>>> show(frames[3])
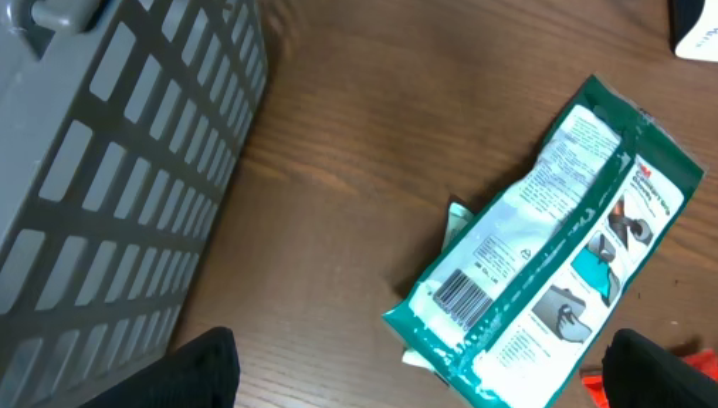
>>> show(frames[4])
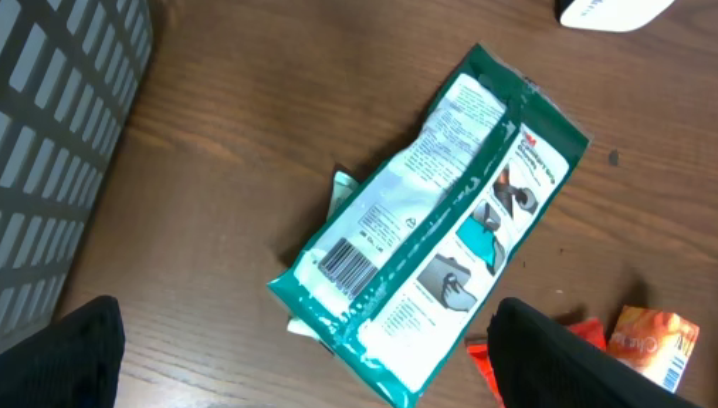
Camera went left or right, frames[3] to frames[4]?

Right

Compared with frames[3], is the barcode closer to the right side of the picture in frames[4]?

No

